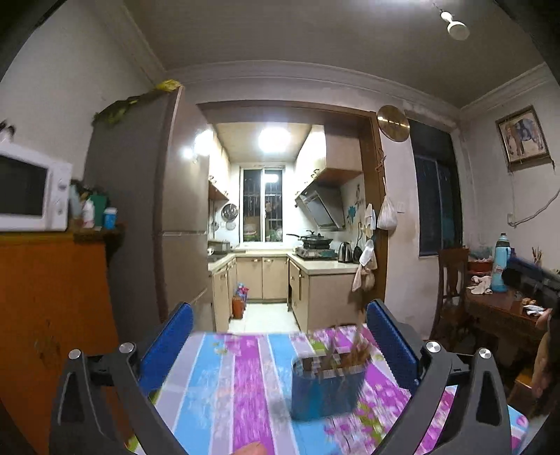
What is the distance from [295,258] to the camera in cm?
255.6

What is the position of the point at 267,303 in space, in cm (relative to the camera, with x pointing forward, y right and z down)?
(324.6, -18.1, 100.6)

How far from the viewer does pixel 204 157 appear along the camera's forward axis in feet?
3.900

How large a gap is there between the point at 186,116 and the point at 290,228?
294.1 centimetres

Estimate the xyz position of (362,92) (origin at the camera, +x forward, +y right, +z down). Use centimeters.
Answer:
(150.5, 75.0, -131.2)

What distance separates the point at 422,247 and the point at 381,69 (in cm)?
166.4

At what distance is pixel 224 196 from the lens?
3135mm

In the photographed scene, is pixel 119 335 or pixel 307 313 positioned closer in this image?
pixel 119 335

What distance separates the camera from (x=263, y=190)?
12.274ft

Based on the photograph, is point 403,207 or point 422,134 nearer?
point 403,207

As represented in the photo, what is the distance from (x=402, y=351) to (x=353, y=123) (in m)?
2.015

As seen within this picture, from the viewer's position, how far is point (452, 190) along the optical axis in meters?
1.719

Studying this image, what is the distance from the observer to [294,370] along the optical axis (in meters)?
0.328

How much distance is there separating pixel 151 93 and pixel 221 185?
6.838 ft

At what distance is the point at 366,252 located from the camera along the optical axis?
163.0cm

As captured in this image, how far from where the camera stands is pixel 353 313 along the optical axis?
5.985 ft

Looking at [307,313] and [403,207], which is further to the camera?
[307,313]

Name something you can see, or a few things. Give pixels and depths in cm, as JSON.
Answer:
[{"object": "blue utensil holder", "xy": [325, 389], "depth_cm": 30.8}, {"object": "counter", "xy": [224, 385], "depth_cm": 43.2}]
